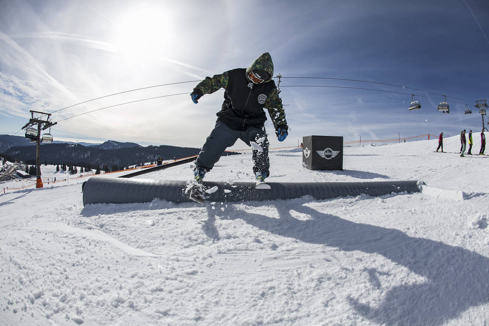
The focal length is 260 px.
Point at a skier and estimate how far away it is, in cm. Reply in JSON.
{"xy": [242, 115], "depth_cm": 315.7}
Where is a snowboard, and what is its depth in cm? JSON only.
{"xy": [200, 195], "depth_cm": 271.2}
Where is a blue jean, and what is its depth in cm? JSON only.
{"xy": [228, 140], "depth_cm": 316.3}
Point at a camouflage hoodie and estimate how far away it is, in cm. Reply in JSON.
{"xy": [247, 96], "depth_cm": 313.9}
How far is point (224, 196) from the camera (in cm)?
280.0
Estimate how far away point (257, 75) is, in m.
3.00
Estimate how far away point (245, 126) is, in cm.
317.3
